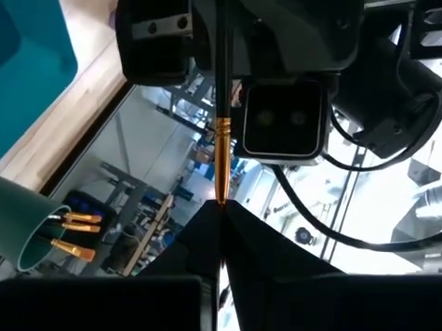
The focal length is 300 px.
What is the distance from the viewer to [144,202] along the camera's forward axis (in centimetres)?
320.8

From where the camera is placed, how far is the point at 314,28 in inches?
4.60

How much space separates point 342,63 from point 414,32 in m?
0.045

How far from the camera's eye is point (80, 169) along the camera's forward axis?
267.3 centimetres

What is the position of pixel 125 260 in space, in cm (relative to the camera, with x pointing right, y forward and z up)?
(-91.4, 281.4, -90.6)

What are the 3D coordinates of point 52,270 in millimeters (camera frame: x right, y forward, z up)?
(-1580, 2713, -991)

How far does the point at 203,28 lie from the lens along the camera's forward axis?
0.146 meters

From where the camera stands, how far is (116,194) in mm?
3207

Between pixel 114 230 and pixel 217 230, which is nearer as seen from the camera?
pixel 217 230

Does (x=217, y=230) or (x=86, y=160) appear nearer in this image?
(x=217, y=230)

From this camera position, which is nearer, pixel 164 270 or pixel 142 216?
pixel 164 270

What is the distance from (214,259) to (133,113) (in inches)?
132.72

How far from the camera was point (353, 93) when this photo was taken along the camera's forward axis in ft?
0.700

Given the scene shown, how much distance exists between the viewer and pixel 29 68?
1.054 feet

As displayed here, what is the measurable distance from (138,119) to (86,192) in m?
1.045

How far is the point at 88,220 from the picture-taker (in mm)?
385

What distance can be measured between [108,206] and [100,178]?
0.644 metres

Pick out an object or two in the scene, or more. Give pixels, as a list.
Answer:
- gold ferrule [220, 152]
